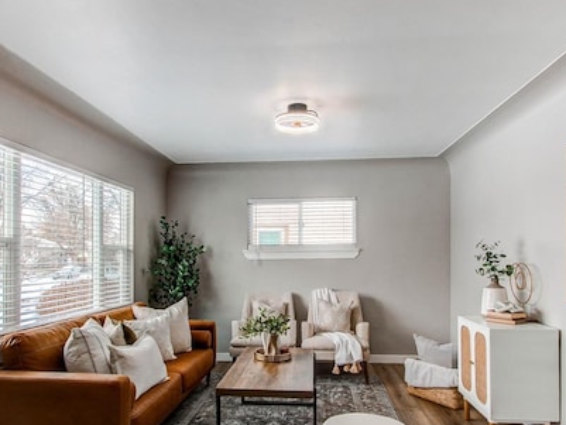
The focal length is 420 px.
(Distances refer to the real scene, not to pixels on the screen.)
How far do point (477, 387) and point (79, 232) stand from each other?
136 inches

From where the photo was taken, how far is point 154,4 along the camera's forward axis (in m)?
1.98

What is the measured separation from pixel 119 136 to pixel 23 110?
48.4 inches

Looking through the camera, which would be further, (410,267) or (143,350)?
(410,267)

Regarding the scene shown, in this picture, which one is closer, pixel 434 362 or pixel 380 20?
pixel 380 20

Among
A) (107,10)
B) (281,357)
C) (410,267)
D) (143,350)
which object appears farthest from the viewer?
(410,267)

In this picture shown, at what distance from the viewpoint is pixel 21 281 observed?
2790 mm

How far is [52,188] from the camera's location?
3235mm

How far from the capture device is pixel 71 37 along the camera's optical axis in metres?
2.26

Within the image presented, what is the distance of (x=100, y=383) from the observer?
217 cm

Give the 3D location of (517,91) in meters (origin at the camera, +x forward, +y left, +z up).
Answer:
(3.01, -1.65, 0.84)

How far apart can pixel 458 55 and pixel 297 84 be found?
100cm

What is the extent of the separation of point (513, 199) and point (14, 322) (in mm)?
3907

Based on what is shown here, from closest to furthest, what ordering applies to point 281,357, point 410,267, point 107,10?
point 107,10
point 281,357
point 410,267

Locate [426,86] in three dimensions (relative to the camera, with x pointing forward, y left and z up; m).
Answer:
(2.96, -1.00, 0.86)

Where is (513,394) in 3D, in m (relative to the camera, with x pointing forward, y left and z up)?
(2.75, -1.58, -1.25)

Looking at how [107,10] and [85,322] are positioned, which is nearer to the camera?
[107,10]

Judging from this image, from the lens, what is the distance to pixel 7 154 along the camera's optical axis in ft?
9.07

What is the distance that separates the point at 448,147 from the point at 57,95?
3.80m

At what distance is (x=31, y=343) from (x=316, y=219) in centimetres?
348

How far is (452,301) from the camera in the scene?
4925 mm

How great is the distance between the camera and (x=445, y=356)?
418 centimetres

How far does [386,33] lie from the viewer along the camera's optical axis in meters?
2.24
